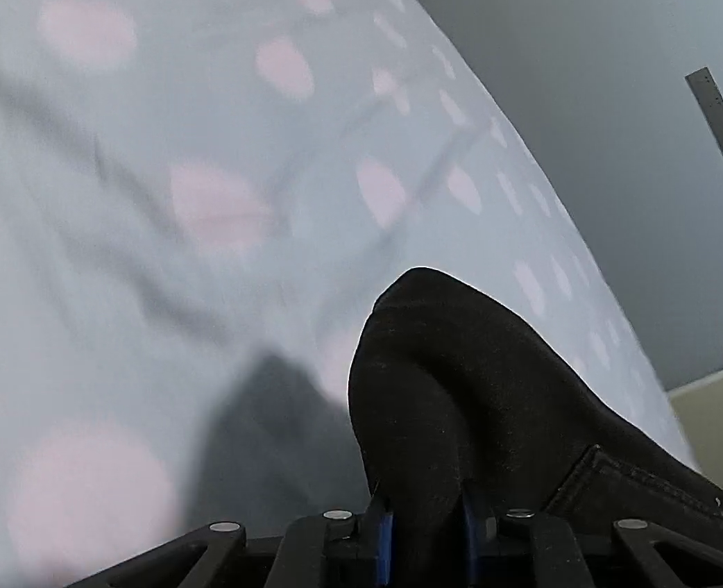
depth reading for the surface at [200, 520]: 0.18 m.
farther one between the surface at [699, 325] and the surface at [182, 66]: The surface at [699, 325].
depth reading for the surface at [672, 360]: 1.82 m.
